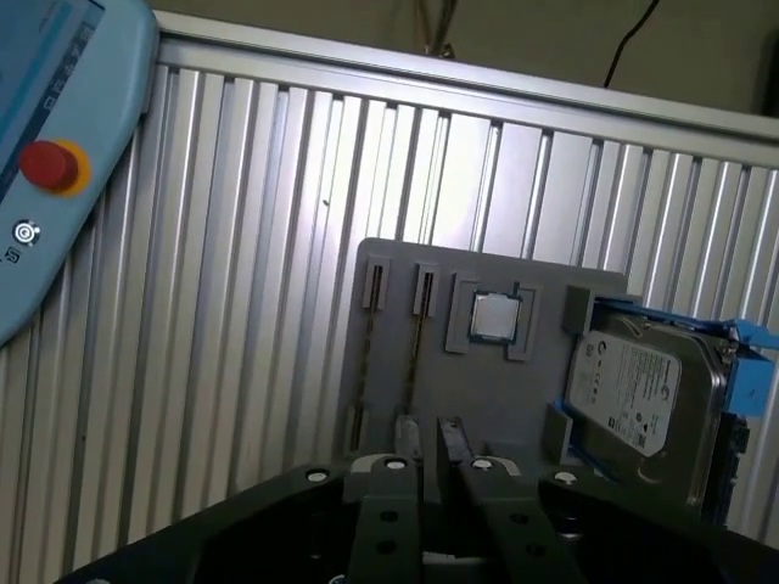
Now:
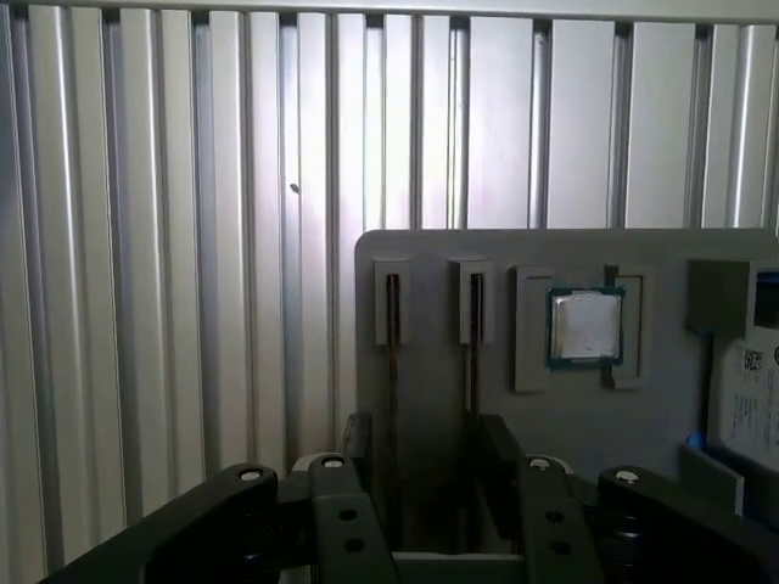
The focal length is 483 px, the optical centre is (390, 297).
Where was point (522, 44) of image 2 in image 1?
[482, 134]
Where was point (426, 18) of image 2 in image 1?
[424, 110]
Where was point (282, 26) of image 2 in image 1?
[334, 101]
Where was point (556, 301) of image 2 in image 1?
[478, 298]
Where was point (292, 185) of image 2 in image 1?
[324, 201]
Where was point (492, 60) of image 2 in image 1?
[461, 142]
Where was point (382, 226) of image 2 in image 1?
[377, 236]
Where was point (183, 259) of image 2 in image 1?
[248, 237]
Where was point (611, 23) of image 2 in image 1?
[540, 130]
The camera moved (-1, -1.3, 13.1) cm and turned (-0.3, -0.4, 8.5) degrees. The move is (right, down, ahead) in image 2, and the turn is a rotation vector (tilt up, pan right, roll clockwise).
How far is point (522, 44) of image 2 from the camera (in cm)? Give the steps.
Same point in image 1: (482, 134)
Lens distortion: small
With the camera's turn undone = (482, 134) rotated by (0.3, 0.4, -8.5) degrees = (460, 119)
Parallax in y = 119 − 44 = 75 px
Pixels from centre = 119 − 297 = -178 px
Depth = (focal length × move down − pixels from centre × move ahead) / parallax = (483 × (-1.3) − (-178) × 13.1) / 75 = (-627.9 − (-2331.8)) / 75 = 1703.9 / 75 = 22.7 cm
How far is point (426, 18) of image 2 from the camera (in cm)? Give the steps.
Same point in image 1: (424, 110)
Lens distortion: small
With the camera's turn undone = (424, 110) rotated by (0.3, 0.4, -8.5) degrees = (399, 104)
Parallax in y = 104 − 18 = 86 px
Pixels from centre = 104 − 297 = -193 px
Depth = (focal length × move down − pixels from centre × move ahead) / parallax = (483 × (-1.3) − (-193) × 13.1) / 86 = (-627.9 − (-2528.3)) / 86 = 1900.4 / 86 = 22.1 cm
